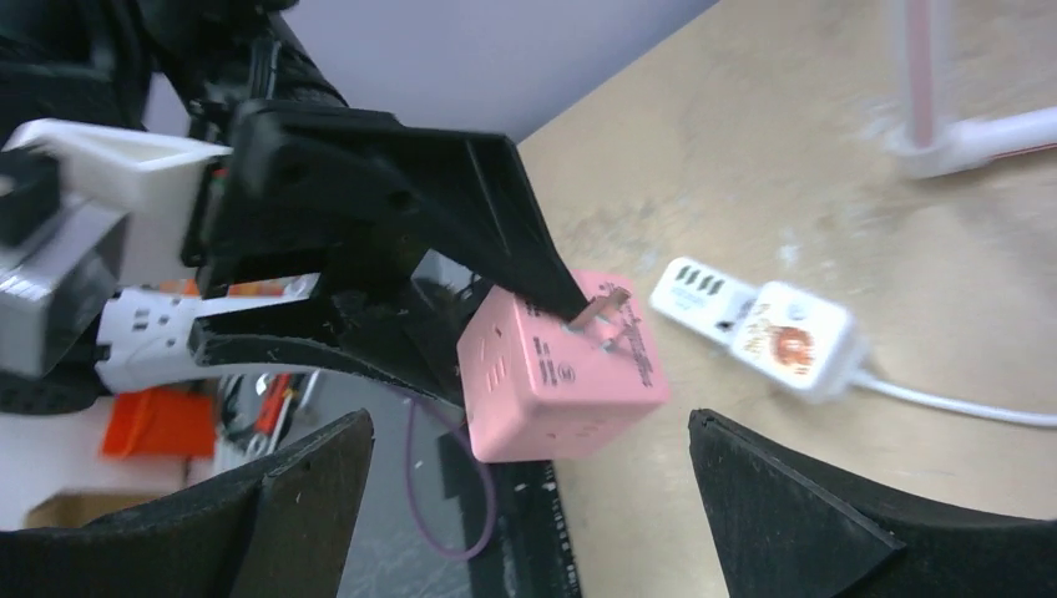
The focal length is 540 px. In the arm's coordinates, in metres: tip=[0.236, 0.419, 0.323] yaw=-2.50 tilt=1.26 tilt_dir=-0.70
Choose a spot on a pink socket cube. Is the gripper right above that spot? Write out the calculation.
Pink socket cube: at (560, 391)
Going straight down, the gripper lands at: (778, 473)
Error right in the image ~ -0.011 m
Error up in the image ~ 0.010 m
Image right, in the arm's axes = (cos(yaw), sin(yaw)) = (cos(-2.50), sin(-2.50)) = (-0.801, -0.598)
Image up, in the arm's axes = (-sin(yaw), cos(yaw)) = (0.598, -0.801)
Move = error right * image right + error up * image up = -0.011 * (-0.801, -0.598) + 0.010 * (0.598, -0.801) = (0.015, -0.001) m
Target = tip + move = (0.236, 0.419) + (0.015, -0.001) = (0.251, 0.418) m
Distance to move = sqrt(0.015**2 + (-0.001)**2) = 0.015 m
Lined up (within 0.02 m)? 0.015 < 0.02, so yes
